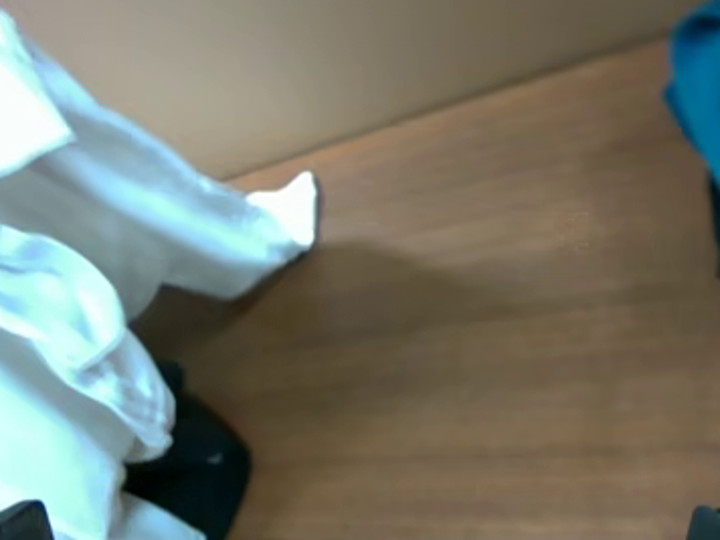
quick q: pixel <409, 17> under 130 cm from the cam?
Yes
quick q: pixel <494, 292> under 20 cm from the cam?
No
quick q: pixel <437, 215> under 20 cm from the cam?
No
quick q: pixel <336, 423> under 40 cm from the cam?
No
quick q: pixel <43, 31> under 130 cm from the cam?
Yes
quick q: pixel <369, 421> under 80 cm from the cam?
Yes
